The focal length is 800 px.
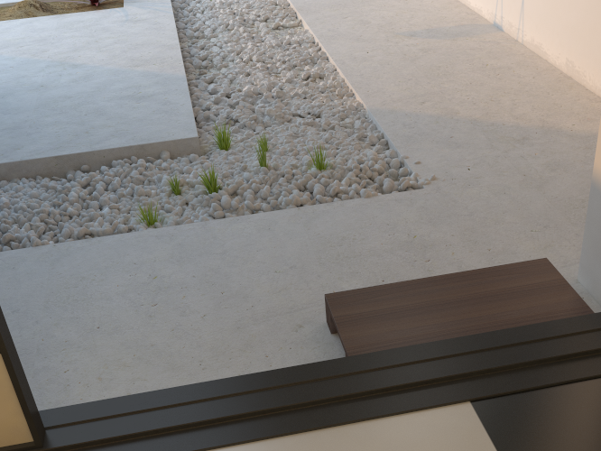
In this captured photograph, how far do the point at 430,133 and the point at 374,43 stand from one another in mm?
1423

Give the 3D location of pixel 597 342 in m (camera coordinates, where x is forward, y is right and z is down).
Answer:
(1.98, 0.75, 0.29)

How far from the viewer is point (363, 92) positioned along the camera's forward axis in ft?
13.7

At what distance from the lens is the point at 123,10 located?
5.80m

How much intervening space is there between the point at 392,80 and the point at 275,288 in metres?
2.03

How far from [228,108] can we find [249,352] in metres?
2.00

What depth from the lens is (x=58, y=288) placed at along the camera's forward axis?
8.88 ft

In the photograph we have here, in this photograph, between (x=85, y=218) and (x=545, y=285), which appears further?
(x=85, y=218)

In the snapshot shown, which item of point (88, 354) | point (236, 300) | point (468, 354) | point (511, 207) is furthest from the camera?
point (511, 207)

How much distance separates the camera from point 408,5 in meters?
5.60

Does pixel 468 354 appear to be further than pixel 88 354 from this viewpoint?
No

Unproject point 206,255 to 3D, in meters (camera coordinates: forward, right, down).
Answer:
(2.82, -0.33, 0.11)

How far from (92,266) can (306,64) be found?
236cm

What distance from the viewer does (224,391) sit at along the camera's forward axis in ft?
6.36

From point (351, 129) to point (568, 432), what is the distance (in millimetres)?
2378

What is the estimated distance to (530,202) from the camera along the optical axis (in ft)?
9.80

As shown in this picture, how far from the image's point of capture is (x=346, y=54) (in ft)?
15.6

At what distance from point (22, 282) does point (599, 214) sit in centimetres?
189

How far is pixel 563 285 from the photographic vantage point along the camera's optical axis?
7.55 ft

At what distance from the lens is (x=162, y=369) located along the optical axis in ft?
7.43

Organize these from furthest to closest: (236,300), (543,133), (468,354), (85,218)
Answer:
(543,133) > (85,218) > (236,300) > (468,354)

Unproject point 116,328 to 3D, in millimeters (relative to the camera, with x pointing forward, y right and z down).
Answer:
(2466, -568, 320)
